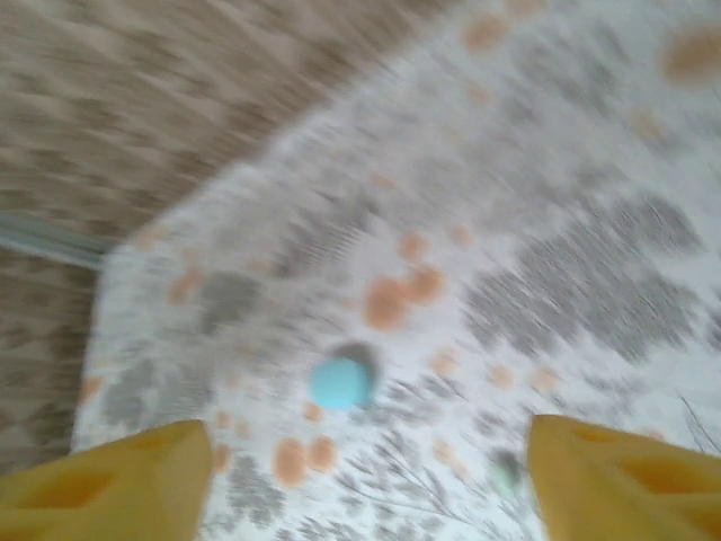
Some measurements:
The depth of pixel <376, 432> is 35.6 centimeters.
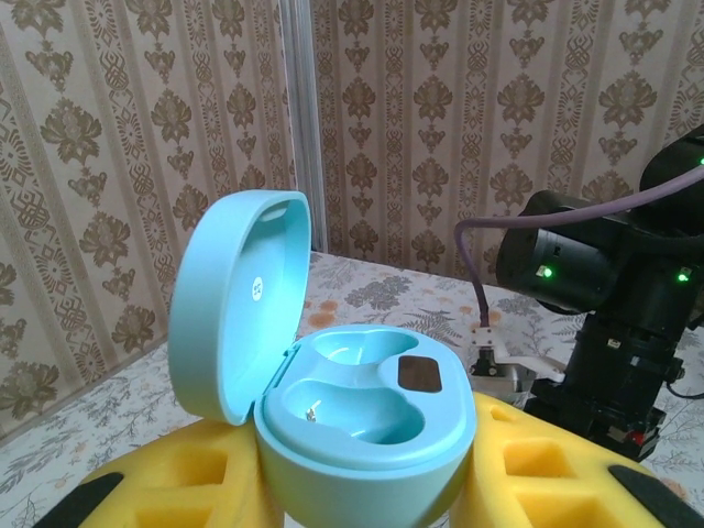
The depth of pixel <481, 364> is 34.4 centimeters.
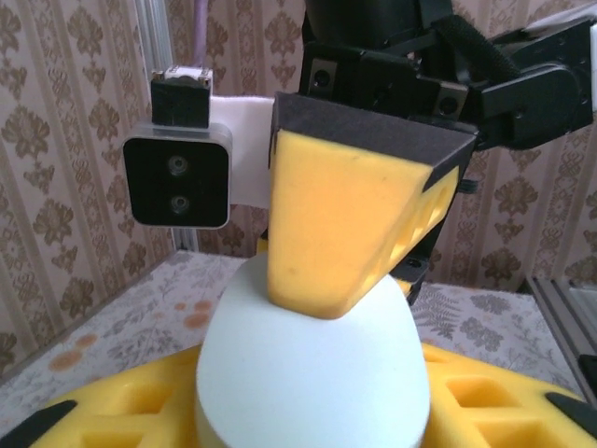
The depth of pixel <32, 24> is 49.7 centimeters.
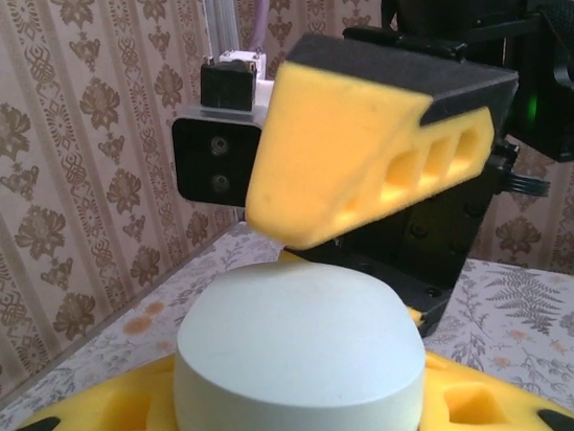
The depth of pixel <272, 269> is 7.9 centimeters.
